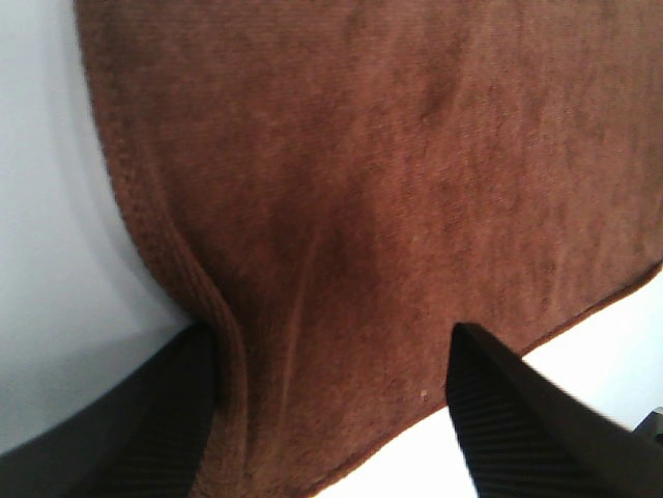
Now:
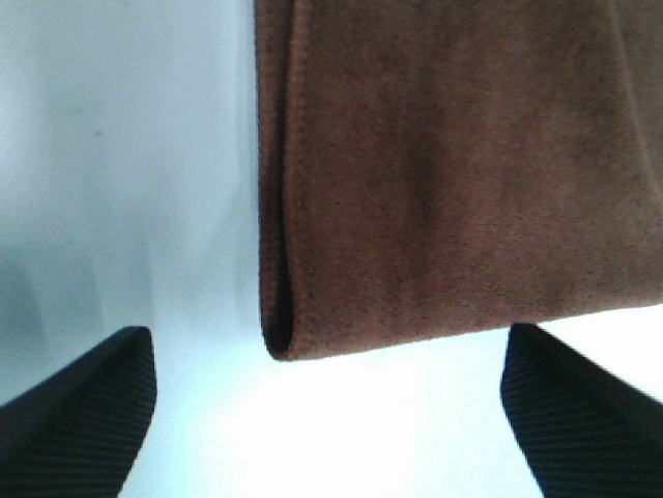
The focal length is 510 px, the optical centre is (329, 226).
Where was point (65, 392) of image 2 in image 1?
on the gripper
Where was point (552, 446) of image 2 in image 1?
on the gripper
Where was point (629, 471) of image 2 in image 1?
on the gripper
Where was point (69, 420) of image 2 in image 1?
on the gripper
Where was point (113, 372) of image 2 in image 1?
on the gripper
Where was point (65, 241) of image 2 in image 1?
out of view
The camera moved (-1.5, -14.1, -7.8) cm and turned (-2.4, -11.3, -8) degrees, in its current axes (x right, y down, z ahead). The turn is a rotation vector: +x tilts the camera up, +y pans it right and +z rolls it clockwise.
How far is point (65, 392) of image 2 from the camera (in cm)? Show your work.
In image 1: it moves with the camera, so can't triangulate
Depth ≈ 8.6 cm
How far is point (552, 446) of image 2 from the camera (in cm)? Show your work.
In image 1: it moves with the camera, so can't triangulate
Depth ≈ 10.0 cm
